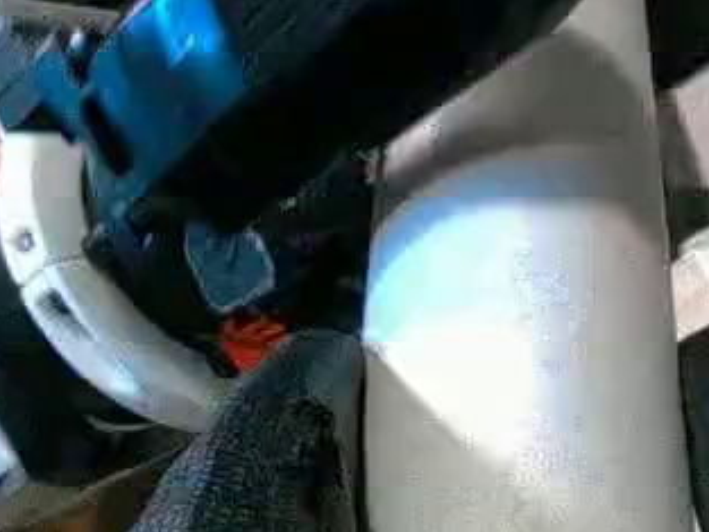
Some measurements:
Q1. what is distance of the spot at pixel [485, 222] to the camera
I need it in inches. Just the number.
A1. 4.3

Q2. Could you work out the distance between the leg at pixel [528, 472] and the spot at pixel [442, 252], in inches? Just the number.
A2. 1.2

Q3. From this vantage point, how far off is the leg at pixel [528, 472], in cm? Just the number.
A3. 9.3

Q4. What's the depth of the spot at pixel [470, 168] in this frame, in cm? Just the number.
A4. 11.2

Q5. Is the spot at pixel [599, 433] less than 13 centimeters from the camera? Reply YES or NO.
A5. YES

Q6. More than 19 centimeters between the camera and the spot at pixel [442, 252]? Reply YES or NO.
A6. NO

